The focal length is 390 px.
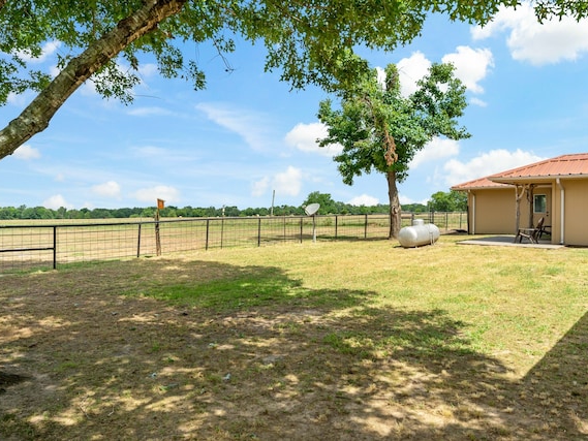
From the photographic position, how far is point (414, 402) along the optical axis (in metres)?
3.22

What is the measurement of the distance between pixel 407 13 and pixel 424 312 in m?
5.37

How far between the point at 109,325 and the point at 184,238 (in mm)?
17615

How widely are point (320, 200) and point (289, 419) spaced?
5255cm

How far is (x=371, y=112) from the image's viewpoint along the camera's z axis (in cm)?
1784

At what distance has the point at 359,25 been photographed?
6920 mm

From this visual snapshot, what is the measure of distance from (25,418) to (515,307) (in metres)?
6.42

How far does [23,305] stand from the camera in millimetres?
6845

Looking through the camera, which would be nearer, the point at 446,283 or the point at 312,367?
the point at 312,367

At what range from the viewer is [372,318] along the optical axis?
5705 millimetres

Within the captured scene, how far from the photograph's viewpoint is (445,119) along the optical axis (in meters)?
18.8

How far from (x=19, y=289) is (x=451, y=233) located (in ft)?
68.7

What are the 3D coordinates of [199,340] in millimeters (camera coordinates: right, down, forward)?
(-1154, 1475, 4868)

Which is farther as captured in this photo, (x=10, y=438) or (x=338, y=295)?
(x=338, y=295)

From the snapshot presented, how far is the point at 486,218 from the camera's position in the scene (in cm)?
2272

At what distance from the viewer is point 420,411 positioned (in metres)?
3.07

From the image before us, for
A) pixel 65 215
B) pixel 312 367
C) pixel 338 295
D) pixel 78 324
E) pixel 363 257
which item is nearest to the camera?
pixel 312 367

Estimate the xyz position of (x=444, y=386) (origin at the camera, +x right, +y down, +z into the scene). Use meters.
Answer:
(1.35, 1.49, 3.50)

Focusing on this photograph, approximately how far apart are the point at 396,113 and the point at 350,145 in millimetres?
2984

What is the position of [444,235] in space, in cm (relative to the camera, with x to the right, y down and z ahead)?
(828, 85, 2143)

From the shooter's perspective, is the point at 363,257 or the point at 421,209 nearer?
the point at 363,257

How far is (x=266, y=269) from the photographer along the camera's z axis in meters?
10.6

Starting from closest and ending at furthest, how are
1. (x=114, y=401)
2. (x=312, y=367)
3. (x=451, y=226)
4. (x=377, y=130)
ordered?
(x=114, y=401) → (x=312, y=367) → (x=377, y=130) → (x=451, y=226)
